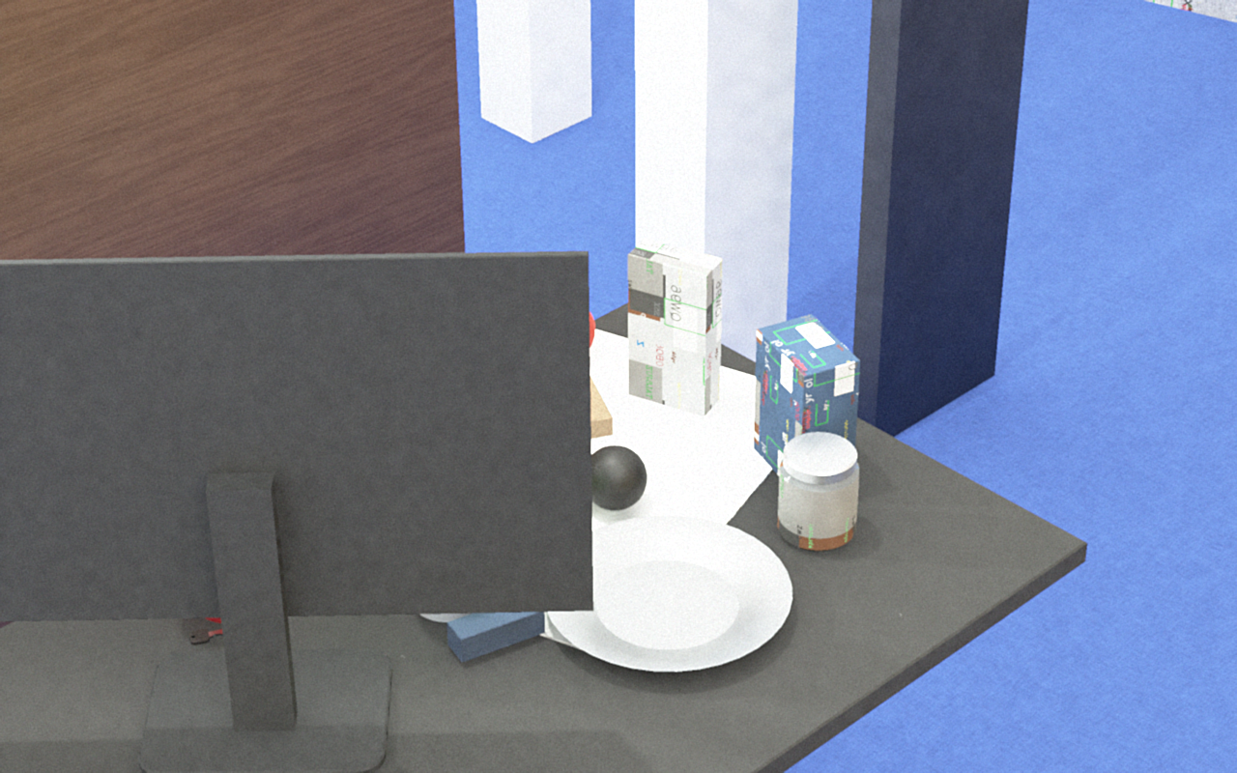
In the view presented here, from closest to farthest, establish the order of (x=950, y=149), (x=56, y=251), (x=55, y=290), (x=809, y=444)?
(x=55, y=290) < (x=809, y=444) < (x=56, y=251) < (x=950, y=149)

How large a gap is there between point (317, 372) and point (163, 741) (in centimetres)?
40.6

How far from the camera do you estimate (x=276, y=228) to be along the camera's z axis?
2951mm

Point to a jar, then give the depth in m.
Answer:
(818, 492), 2.510 m

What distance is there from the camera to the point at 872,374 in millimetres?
3932

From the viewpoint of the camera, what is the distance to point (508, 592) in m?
2.278

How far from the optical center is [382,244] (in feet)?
10.118

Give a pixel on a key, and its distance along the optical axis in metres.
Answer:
(203, 636), 2.449 metres

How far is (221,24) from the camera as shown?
277.0 centimetres

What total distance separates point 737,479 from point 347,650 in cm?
46.9

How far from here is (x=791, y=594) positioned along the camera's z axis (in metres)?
2.464

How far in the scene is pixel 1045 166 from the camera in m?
4.745

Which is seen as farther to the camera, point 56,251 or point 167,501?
point 56,251

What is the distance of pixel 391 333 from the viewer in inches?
83.57

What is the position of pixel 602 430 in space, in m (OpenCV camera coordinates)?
(-0.017, 0.046, 2.712)

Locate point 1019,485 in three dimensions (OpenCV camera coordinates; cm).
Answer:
(61.0, 15.1, 392.6)

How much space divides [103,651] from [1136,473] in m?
1.985

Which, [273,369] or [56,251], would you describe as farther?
[56,251]

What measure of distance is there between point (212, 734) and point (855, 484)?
26.38 inches
